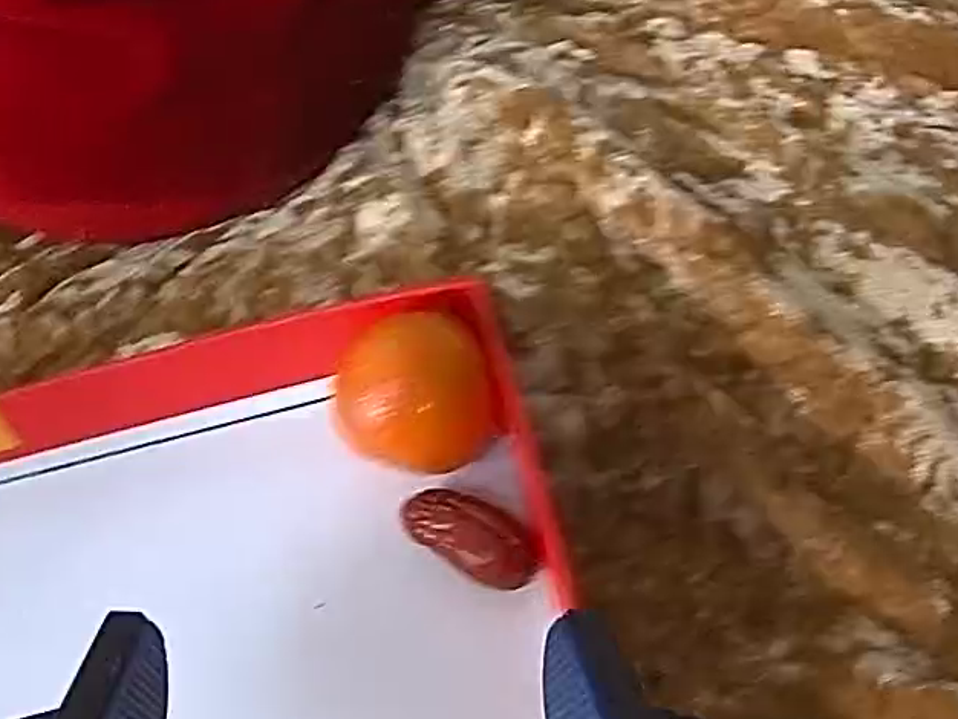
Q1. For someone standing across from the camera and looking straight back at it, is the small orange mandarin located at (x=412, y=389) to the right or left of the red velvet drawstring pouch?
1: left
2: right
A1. 1: left

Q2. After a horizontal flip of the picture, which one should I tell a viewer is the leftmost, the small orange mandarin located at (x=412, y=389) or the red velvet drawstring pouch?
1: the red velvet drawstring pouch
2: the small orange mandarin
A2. 2: the small orange mandarin

